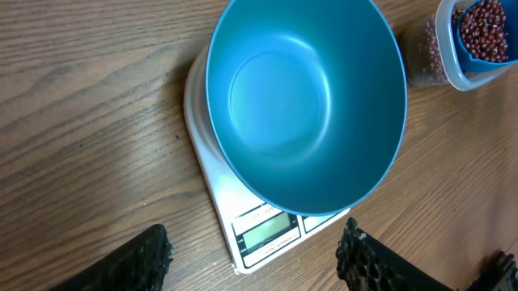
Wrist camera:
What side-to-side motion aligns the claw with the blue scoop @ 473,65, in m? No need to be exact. right 0.26
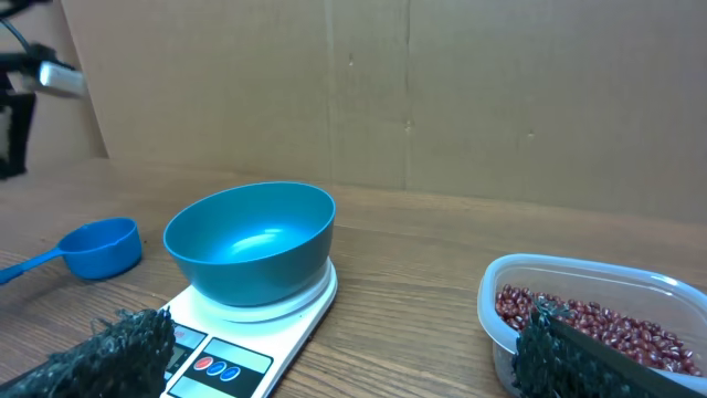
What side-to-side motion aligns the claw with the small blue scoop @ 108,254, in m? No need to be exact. left 0.29
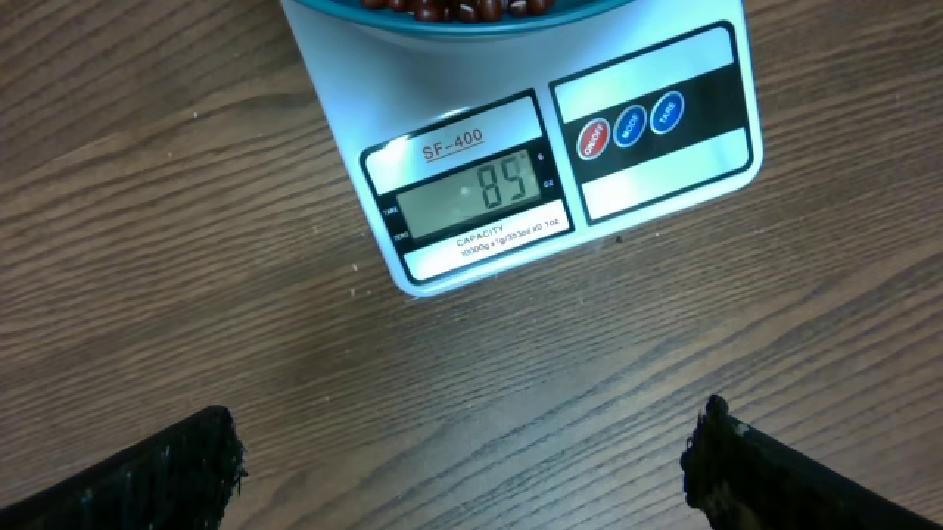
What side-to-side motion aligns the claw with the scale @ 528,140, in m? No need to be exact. right 0.02
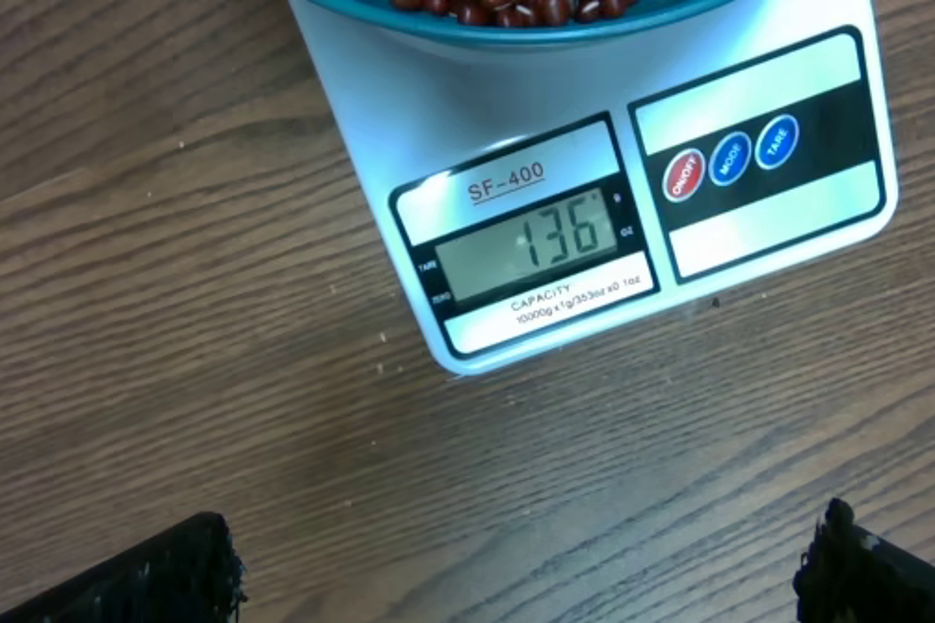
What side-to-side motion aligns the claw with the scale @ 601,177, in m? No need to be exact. right 0.02
